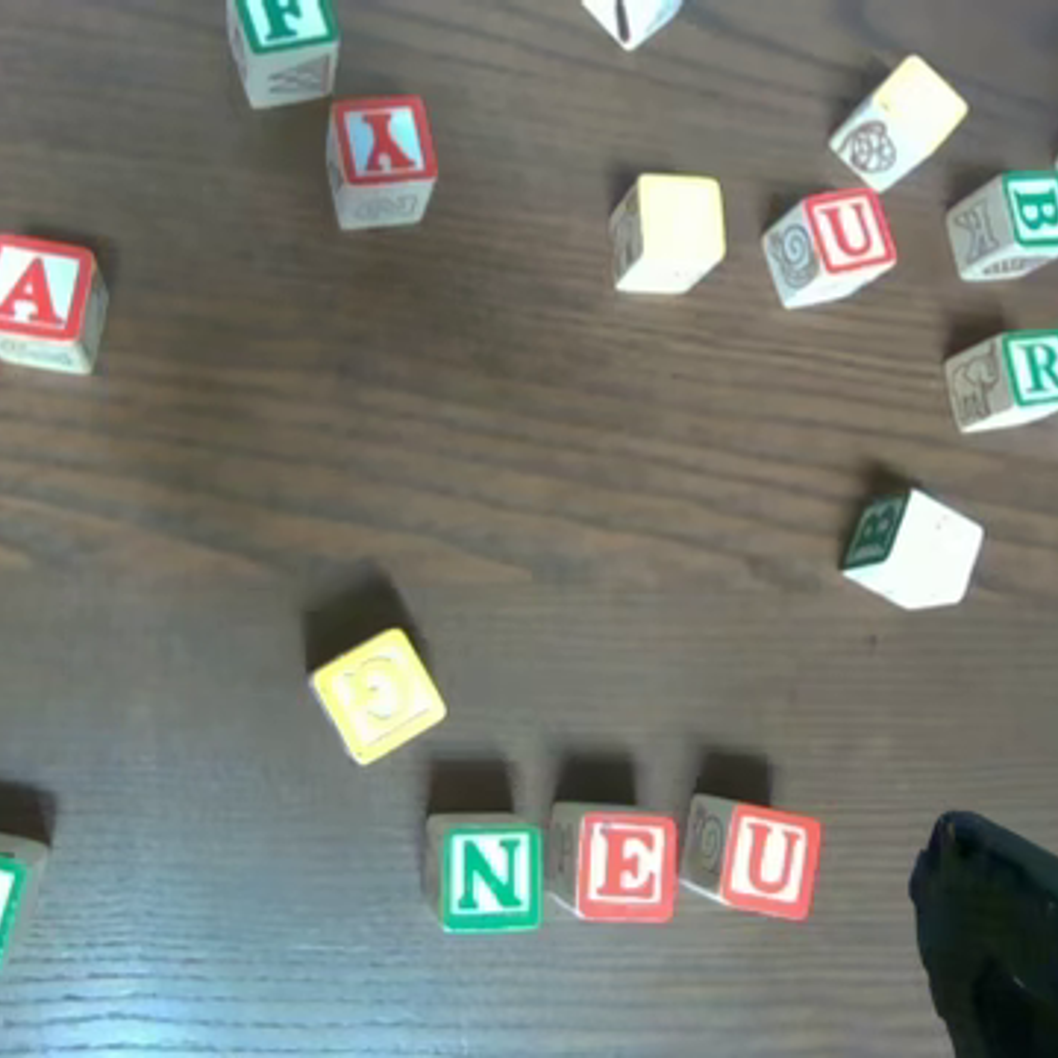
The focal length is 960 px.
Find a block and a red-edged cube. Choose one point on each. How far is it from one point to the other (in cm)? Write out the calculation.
Block: at (918, 542), depth ≈ 32.1 cm
Red-edged cube: at (609, 877), depth ≈ 28.4 cm
Difference across the image ≈ 14.9 cm
Depth difference = 32.1 - 28.4 = 3.7 cm
Straight-line distance = √(difference across the image² + depth difference²) = √(14.9² + 3.7²) = 15.4 cm
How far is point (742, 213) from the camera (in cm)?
36.3
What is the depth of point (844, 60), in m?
0.385
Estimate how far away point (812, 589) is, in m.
0.344
